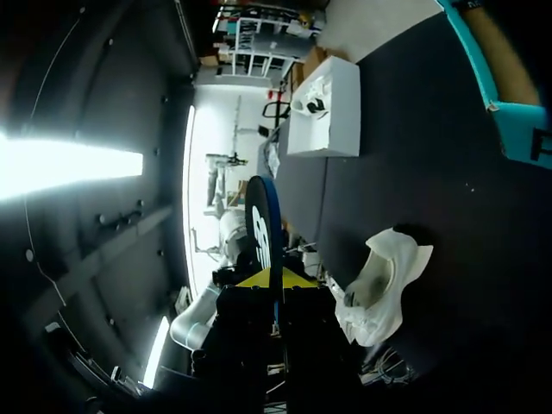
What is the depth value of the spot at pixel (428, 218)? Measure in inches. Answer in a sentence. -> Looking through the camera, the spot at pixel (428, 218) is about 9.4in away.
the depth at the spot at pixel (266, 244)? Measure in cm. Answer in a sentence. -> The spot at pixel (266, 244) appears at a camera distance of 13.0cm.
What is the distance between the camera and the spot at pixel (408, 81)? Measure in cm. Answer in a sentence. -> In camera coordinates, the spot at pixel (408, 81) has a depth of 24.0cm.
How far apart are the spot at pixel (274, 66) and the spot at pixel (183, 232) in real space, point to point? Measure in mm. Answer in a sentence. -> The real-world distance between the spot at pixel (274, 66) and the spot at pixel (183, 232) is approximately 5391mm.
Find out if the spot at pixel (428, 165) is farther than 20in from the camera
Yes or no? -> no
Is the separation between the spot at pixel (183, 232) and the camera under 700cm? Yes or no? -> yes
